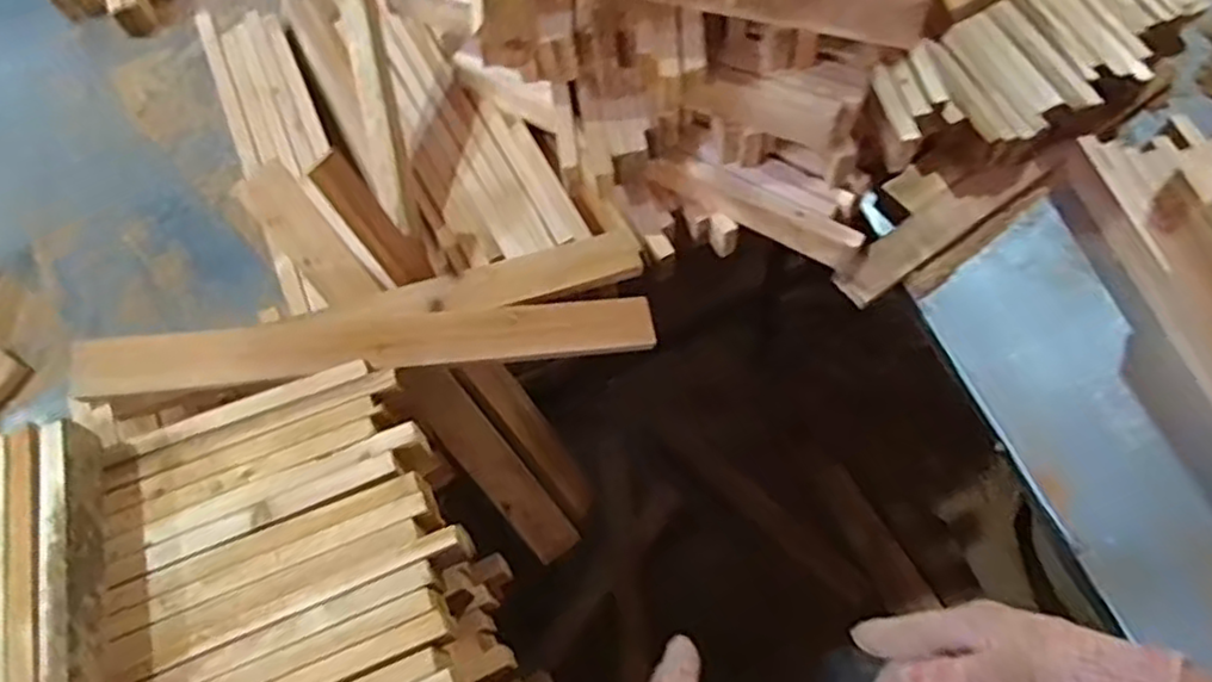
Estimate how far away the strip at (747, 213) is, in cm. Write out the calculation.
Endpoints: (651, 160), (856, 256)
True size ≈ 22.9 cm
Size in the image = √((856 − 651)² + (256 − 160)²) = 226 px
Focal length ≈ 800 px
Depth = focal length × true size / size in the image = 800 × 22.9 / 226 = 81.1 cm
